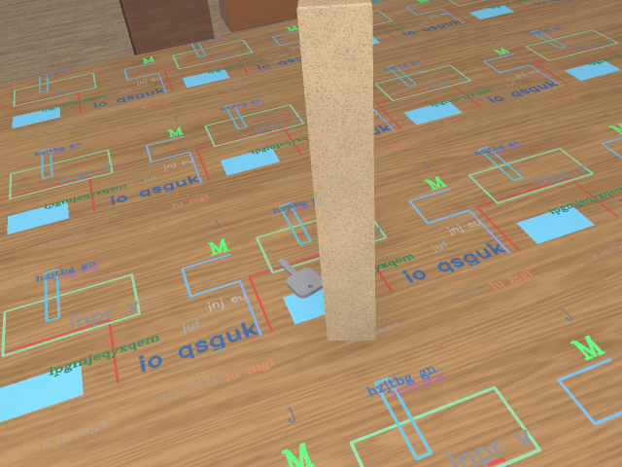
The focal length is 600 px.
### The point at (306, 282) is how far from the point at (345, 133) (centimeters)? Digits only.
18.2

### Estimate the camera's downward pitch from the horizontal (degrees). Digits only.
41

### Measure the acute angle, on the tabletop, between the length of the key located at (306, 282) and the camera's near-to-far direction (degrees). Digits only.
33

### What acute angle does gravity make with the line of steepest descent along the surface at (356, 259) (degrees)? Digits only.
0

